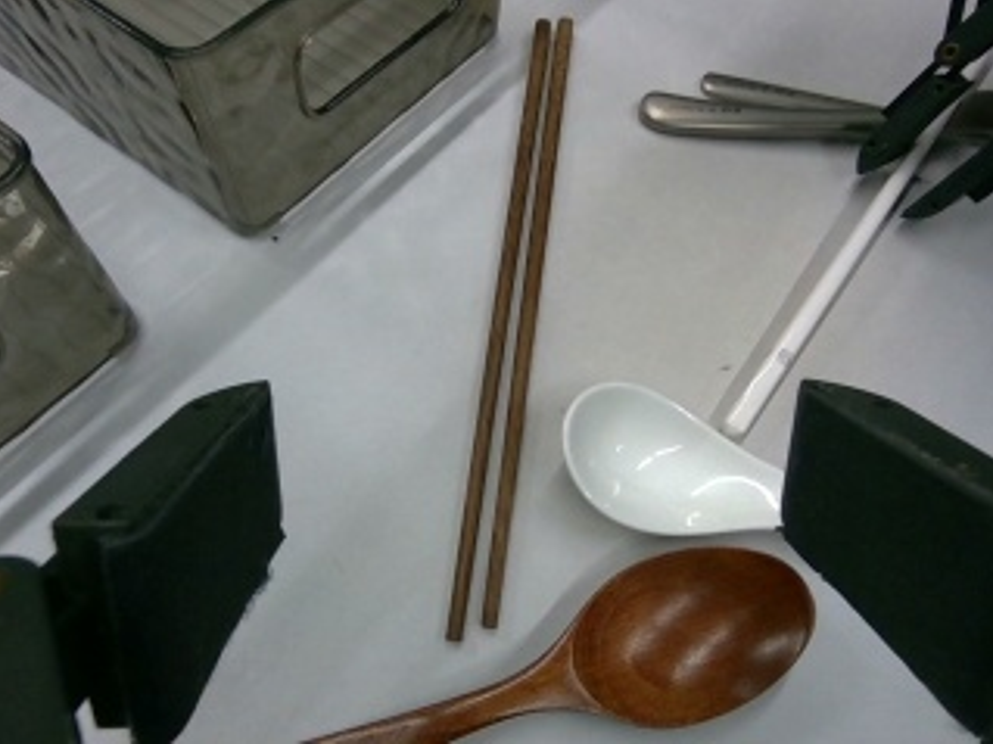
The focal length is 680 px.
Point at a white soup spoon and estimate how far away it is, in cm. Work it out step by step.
Pixel: (661, 462)
Edges: (568, 414), (752, 531)
Size in pixels = sqrt((752 - 568)**2 + (531 - 414)**2) = 218 px
True size ~ 6.2 cm
Depth = focal length * true size / size in pixels = 680 * 6.2 / 218 = 19.3 cm
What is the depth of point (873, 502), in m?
0.08
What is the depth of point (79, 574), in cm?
6.3
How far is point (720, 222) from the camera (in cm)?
25.5
